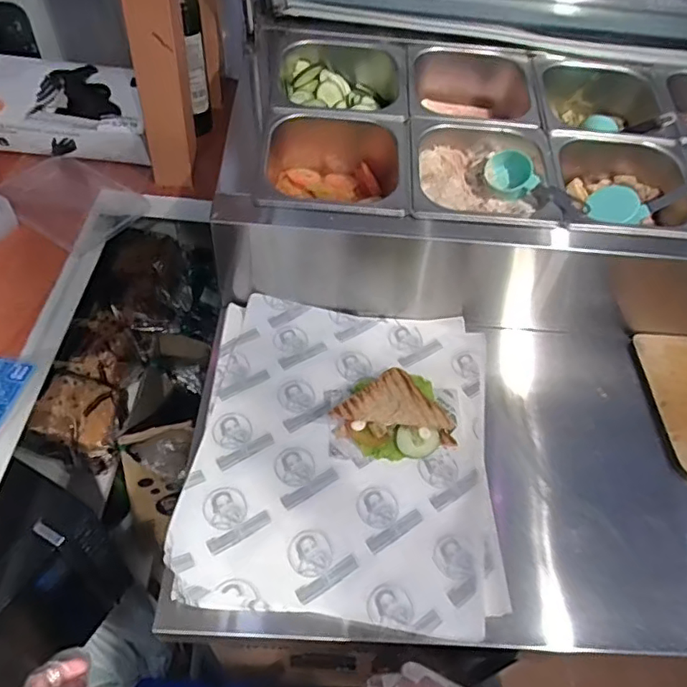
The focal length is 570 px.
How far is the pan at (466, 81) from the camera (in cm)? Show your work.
Edge pixels: (410, 78), (533, 89)
Real span ≈ 17.1 cm
Span in the image = √((533 - 410)² + (89 - 78)²) = 123 px
Depth = focal length · real span / span in the image = 570 · 17.1 / 123 = 79.2 cm
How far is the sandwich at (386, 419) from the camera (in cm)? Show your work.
Edge pixels: (331, 415), (449, 415)
Real span ≈ 12.8 cm
Span in the image = 449 - 331 = 118 px
Depth = focal length · real span / span in the image = 570 · 12.8 / 118 = 61.8 cm
